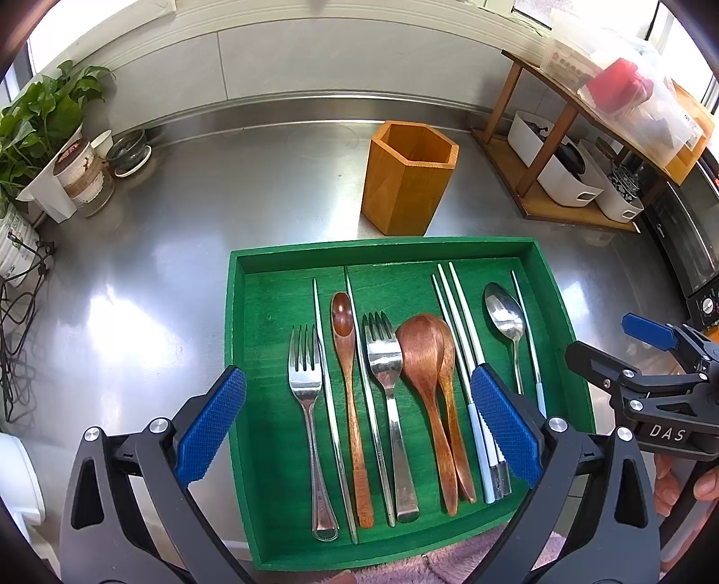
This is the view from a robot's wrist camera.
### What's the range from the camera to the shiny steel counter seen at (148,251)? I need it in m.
0.26 meters

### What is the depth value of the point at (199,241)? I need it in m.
0.28 meters

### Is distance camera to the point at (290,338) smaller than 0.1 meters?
No

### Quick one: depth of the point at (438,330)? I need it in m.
0.22 meters

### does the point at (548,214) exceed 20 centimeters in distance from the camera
Yes

